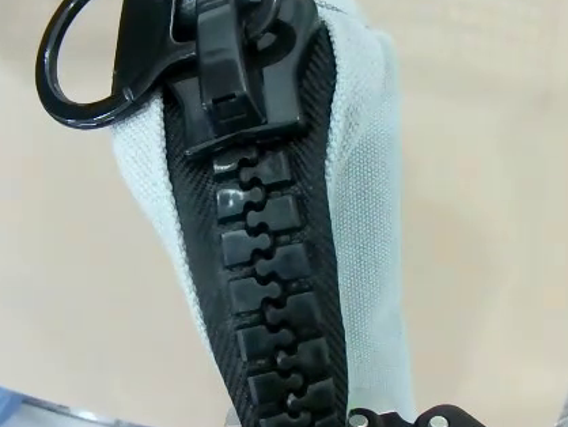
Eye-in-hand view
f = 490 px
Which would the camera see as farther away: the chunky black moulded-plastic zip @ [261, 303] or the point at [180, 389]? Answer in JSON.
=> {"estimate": "point at [180, 389]"}
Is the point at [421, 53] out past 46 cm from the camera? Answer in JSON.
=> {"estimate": false}
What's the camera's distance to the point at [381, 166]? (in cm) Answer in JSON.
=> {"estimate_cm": 11}
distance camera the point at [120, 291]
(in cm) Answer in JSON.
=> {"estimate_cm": 39}
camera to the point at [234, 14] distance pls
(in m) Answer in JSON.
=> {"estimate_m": 0.08}
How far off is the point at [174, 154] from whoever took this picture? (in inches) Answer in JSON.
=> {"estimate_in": 3}
